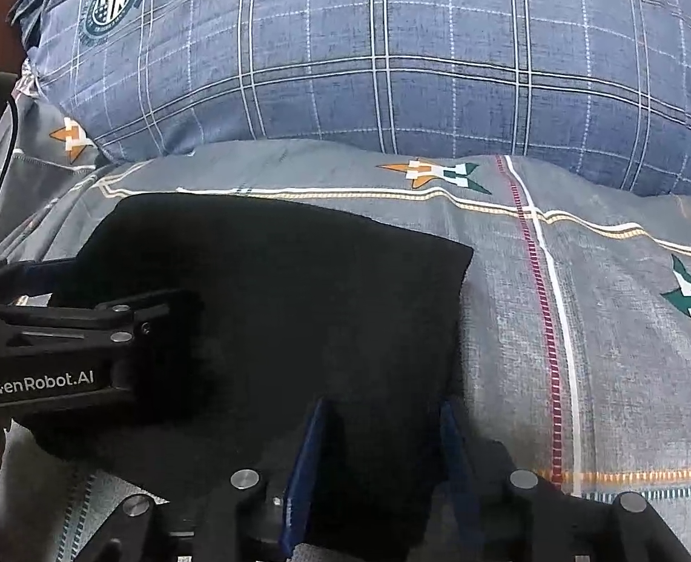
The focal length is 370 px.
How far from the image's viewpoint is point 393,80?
14.51 inches

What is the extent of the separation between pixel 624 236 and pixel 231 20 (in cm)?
47.6

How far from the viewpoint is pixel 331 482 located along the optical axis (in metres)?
0.112

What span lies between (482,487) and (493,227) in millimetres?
214

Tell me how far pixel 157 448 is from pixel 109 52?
0.553 meters

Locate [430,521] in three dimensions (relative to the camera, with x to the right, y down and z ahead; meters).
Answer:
(0.032, 0.093, 0.121)

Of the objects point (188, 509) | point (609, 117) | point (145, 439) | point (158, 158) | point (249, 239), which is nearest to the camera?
point (188, 509)

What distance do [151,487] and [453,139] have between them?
0.420 meters

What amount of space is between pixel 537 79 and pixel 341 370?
386mm

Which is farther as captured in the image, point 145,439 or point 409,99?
point 409,99

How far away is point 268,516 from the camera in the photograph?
0.222ft

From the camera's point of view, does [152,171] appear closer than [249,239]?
No

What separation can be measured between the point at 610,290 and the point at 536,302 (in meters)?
0.060

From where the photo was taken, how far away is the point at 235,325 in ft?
0.494

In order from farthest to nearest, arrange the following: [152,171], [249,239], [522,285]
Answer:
[152,171] → [522,285] → [249,239]

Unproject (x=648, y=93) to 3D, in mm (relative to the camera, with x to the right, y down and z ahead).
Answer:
(347, -236, 291)

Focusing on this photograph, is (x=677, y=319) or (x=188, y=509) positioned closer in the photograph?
(x=188, y=509)

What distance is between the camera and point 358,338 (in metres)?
0.135

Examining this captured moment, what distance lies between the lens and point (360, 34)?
1.150 ft

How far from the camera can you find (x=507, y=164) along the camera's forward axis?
34.6cm

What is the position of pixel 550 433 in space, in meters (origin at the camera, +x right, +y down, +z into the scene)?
(0.093, 0.068, 0.141)

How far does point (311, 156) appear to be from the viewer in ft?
1.221

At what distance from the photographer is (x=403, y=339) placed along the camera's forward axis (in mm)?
130
